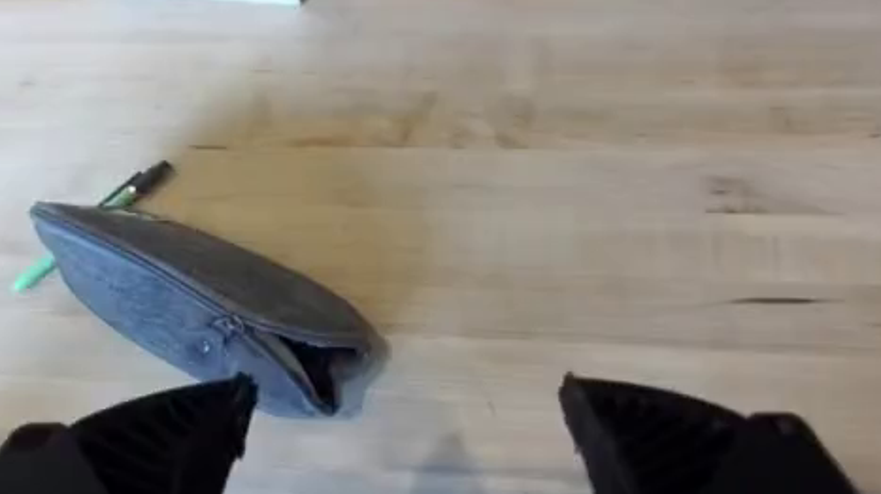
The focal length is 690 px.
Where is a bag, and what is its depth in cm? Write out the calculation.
Pixel: (195, 306)
Edge pixels: (37, 228), (369, 381)
Span in pixels = sqrt((369 - 37)^2 + (381 - 228)^2) = 366 px
Actual span: about 22.6 cm
Distance from the camera = focal length * actual span / span in pixels = 690 * 22.6 / 366 = 42.6 cm
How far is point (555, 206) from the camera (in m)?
0.466
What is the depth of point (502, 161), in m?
0.480
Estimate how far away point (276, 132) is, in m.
0.516
